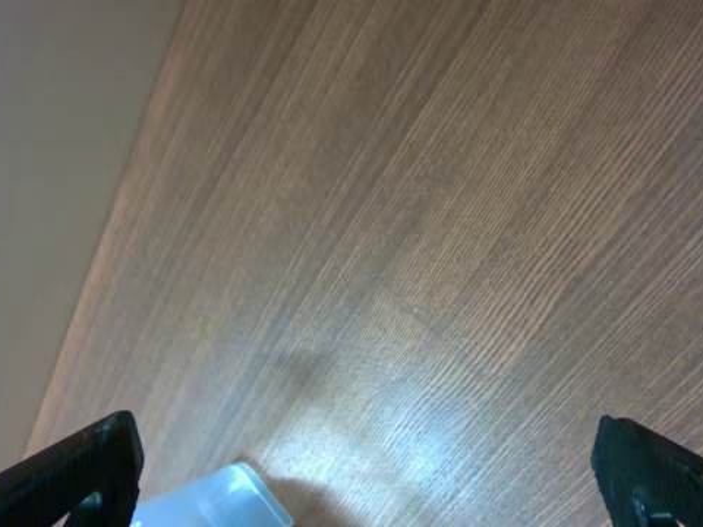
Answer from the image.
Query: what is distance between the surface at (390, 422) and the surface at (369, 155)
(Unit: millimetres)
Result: 187 mm
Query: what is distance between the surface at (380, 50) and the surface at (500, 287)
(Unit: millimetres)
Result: 180 mm
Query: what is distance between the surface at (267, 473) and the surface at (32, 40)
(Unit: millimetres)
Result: 379 mm
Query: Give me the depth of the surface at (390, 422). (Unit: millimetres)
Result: 333 mm
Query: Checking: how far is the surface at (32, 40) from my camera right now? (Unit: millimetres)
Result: 364 mm
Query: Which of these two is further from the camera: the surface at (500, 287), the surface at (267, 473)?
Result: the surface at (267, 473)
